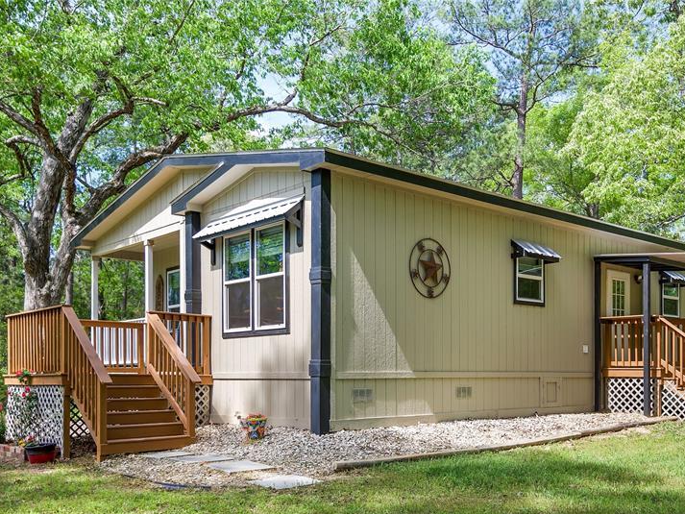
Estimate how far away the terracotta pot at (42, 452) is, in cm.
726.2
